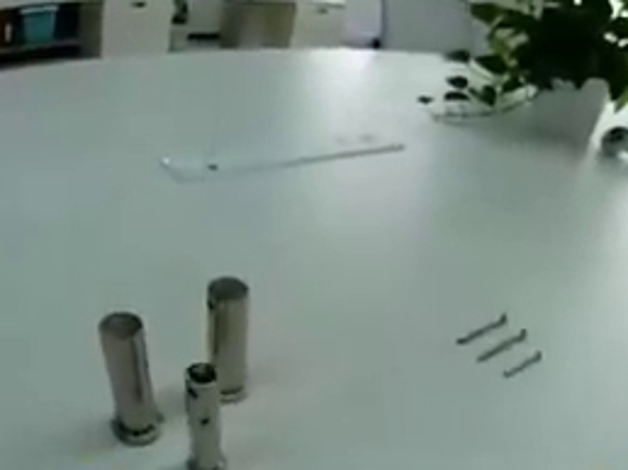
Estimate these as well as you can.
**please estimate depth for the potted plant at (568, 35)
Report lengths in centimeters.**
75.7 cm.

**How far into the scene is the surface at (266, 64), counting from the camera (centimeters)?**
96.9 cm.

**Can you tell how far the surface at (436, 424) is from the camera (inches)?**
10.1 in.

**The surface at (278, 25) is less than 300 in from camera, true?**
Yep.

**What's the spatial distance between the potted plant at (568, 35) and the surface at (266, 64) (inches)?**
22.2 in.

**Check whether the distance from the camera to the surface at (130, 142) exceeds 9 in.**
Yep.

